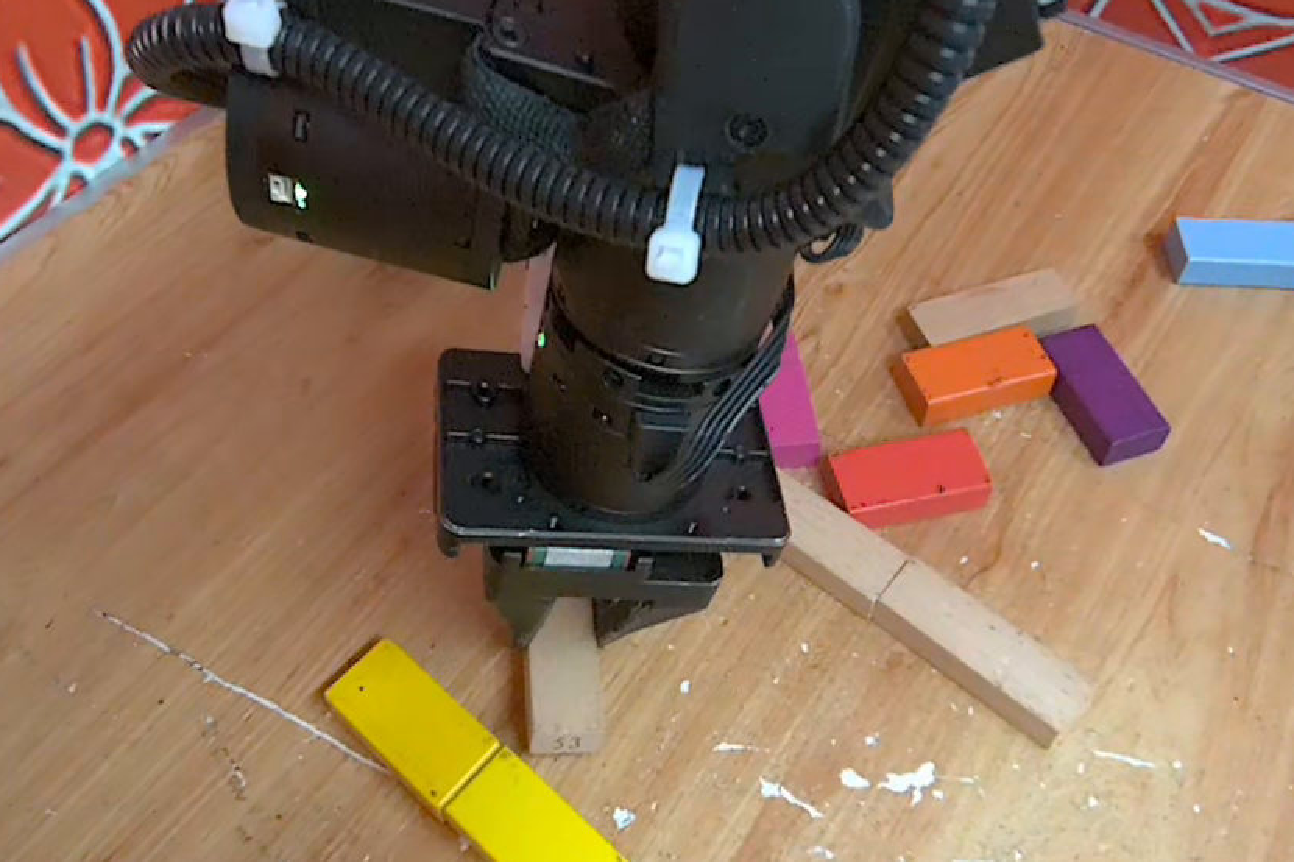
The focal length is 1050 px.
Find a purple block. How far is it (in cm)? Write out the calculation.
Pixel: (1103, 390)
Endpoints: (1054, 332), (1141, 455)
Size in pixels = √((1141 − 1054)² + (455 − 332)²) = 151 px
Real size ≈ 6.4 cm
Distance from the camera = focal length × real size ÷ size in pixels = 1050 × 6.4 ÷ 151 = 44.5 cm
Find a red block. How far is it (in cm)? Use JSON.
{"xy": [908, 476], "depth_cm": 41.9}
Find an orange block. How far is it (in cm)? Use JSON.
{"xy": [970, 374], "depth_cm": 45.0}
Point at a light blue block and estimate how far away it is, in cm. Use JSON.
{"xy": [1243, 250], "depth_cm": 49.3}
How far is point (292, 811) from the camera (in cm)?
35.7
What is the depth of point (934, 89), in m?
0.167
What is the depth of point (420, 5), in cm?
20.2
